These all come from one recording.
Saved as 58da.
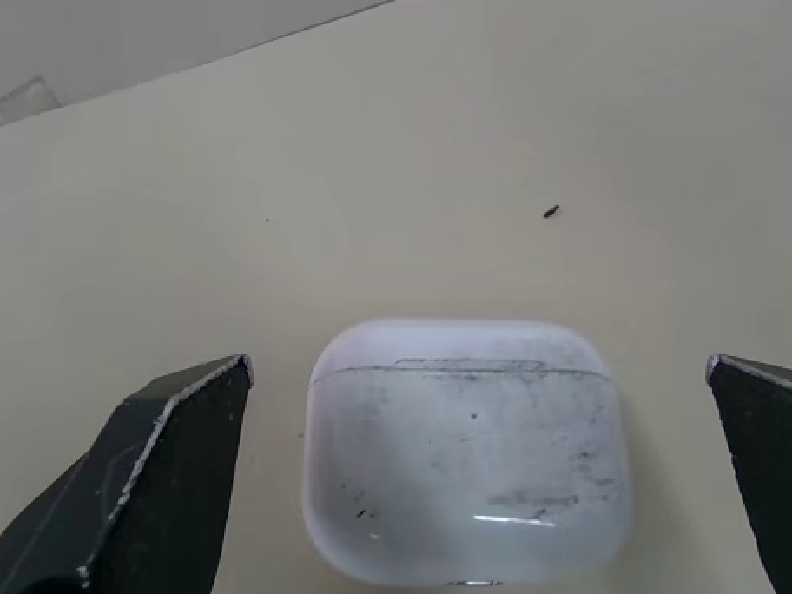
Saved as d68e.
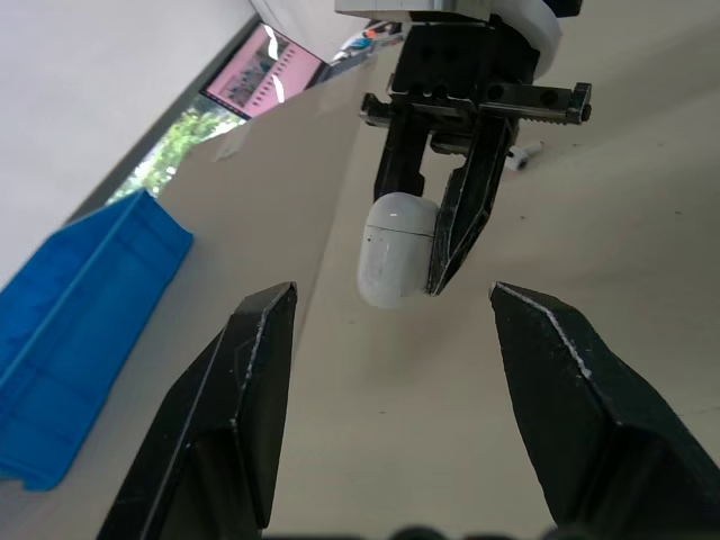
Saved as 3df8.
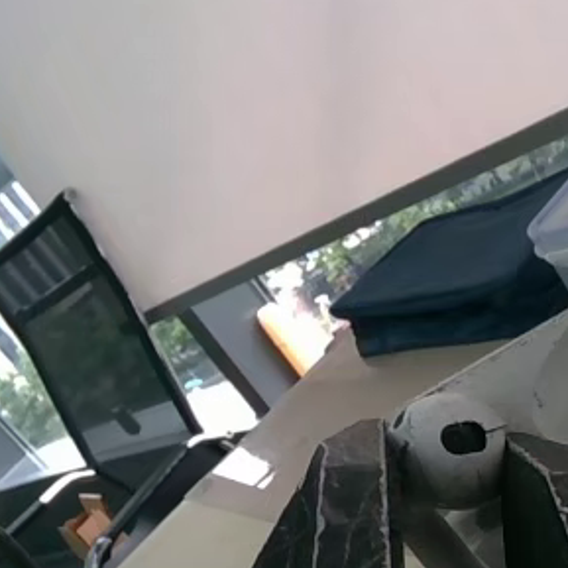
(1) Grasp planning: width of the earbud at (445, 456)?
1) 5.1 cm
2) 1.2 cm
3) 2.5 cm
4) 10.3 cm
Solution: 2
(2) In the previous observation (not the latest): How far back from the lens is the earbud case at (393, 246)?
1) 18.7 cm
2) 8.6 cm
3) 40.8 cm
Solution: 1
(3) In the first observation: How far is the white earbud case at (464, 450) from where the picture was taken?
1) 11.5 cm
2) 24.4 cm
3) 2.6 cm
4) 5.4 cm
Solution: 1
